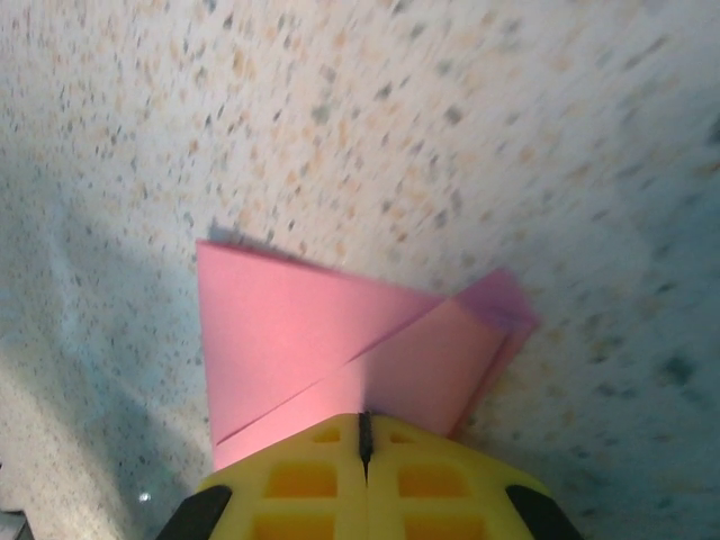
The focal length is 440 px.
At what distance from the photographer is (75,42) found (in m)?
0.133

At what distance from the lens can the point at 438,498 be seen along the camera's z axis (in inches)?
2.37

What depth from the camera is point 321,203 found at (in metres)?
0.090

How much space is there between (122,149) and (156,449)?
0.107 meters

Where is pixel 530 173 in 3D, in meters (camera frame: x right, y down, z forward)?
(0.025, -0.015, 0.065)

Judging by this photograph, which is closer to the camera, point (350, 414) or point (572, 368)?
point (572, 368)

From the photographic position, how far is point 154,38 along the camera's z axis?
0.110m

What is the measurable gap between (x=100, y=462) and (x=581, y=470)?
8.30 inches

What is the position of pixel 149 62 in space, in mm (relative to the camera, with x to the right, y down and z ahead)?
(-55, -55, 114)

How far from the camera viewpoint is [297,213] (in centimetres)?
9.4

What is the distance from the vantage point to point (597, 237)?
0.202 feet

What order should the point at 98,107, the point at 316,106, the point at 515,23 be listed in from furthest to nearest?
the point at 98,107
the point at 316,106
the point at 515,23

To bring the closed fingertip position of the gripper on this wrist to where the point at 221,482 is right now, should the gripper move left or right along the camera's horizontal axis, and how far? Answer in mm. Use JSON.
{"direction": "left", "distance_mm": 22}

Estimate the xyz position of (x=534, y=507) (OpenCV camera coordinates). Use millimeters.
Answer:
(23, 31, 58)

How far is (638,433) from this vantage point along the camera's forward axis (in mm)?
64

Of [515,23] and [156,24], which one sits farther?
[156,24]

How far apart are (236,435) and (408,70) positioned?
0.345ft

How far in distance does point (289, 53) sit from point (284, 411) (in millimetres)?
81

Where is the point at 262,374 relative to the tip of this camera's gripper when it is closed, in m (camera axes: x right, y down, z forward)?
(-0.026, -0.010, 0.018)

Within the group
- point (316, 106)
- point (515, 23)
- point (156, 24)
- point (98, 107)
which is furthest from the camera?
point (98, 107)

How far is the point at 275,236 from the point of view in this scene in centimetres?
10.0

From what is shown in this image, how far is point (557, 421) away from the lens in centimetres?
7.1

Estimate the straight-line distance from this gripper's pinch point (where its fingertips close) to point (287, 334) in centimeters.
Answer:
2.9

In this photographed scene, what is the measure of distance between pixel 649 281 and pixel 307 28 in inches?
2.84

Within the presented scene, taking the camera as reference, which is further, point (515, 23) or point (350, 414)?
point (350, 414)

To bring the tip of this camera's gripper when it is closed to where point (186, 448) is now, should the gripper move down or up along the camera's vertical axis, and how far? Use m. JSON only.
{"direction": "down", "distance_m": 0.024}

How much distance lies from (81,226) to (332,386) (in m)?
0.121
